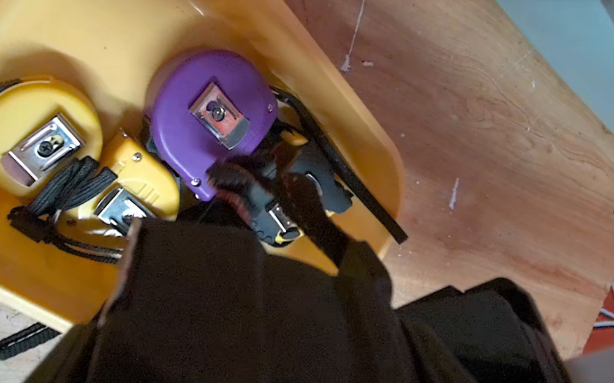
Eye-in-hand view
the point at (x=428, y=223) camera distance: 0.402 m
estimated depth of the point at (x=84, y=210): 0.199 m
depth reading for the point at (x=187, y=192): 0.232 m
the point at (x=497, y=150) depth value: 0.425 m
